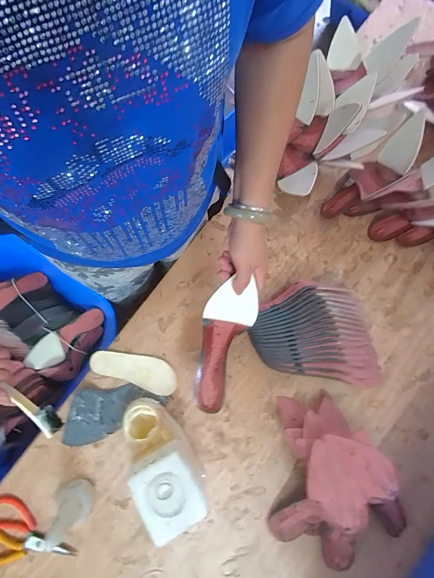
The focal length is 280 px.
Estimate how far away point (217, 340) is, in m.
0.463
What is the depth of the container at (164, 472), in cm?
51.8
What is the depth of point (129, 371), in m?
0.597
